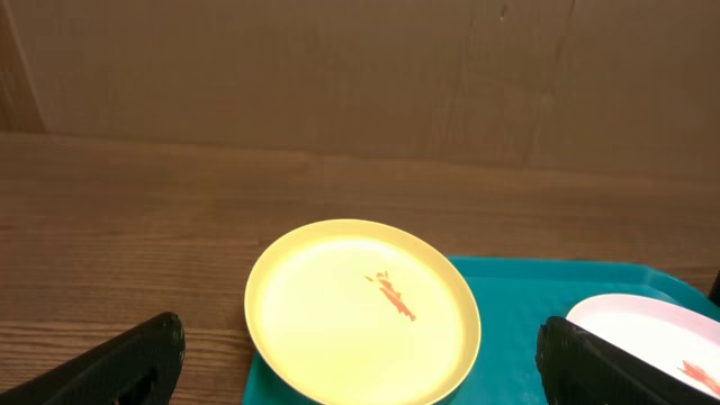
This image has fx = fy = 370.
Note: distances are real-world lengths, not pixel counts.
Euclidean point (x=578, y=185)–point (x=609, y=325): 34 cm
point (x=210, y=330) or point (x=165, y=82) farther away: Point (x=165, y=82)
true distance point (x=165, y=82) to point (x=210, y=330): 43 cm
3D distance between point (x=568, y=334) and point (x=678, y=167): 78 cm
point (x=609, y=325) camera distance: 31 cm
